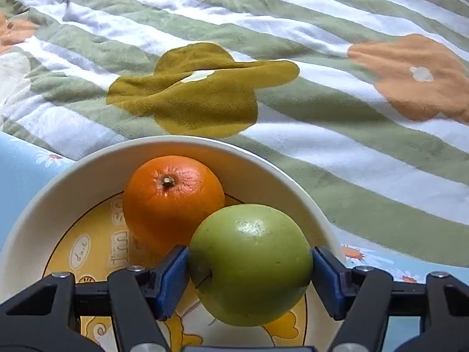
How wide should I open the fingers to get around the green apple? ~47 millimeters
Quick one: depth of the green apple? ~119 millimeters
